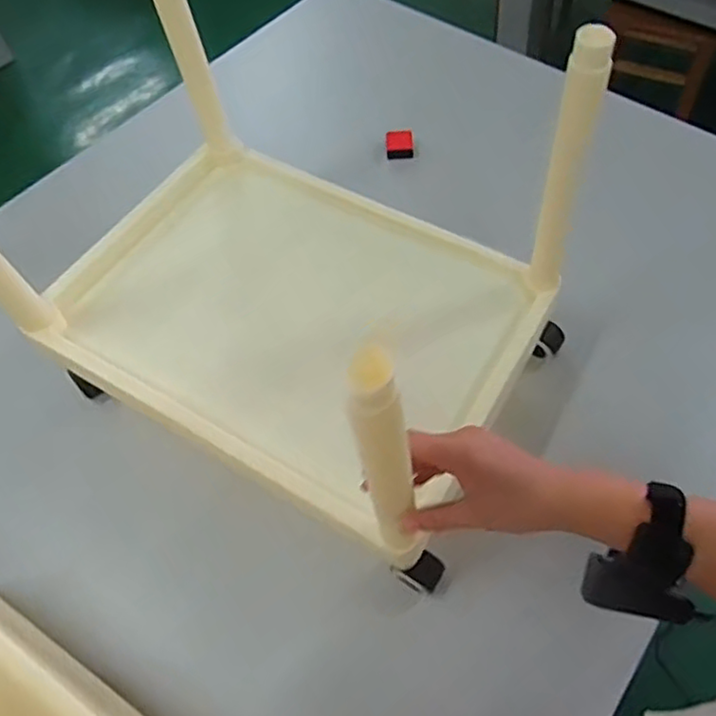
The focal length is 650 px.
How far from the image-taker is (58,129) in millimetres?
2414

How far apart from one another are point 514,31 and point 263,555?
5.847 feet

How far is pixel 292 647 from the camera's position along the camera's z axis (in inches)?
26.64

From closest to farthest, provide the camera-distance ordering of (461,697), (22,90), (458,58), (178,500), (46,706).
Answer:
(46,706) → (461,697) → (178,500) → (458,58) → (22,90)

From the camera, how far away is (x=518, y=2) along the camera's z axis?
1819mm

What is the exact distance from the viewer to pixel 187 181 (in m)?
0.821

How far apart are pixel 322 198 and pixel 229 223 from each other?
0.373 ft

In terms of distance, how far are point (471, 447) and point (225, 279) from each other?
40.3 centimetres

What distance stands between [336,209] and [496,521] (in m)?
0.439

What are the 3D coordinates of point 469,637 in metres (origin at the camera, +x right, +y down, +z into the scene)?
(0.110, 0.267, 0.643)

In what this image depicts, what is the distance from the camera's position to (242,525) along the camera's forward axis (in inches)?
28.37

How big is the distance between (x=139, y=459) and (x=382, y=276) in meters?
0.338

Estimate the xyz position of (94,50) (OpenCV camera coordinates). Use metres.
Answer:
(-1.005, -1.189, 2.541)

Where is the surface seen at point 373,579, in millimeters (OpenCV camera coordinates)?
(19, 221, 680)

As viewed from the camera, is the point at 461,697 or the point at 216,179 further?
the point at 216,179

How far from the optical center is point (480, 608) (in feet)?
2.116

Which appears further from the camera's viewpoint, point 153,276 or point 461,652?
point 153,276

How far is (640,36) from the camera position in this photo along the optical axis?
1651 millimetres

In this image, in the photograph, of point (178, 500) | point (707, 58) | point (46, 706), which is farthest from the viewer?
point (707, 58)

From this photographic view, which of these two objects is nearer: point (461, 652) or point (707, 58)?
point (461, 652)

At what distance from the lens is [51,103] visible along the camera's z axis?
238.1cm

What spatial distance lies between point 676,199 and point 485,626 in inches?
28.26

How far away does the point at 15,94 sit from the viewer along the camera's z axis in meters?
2.335
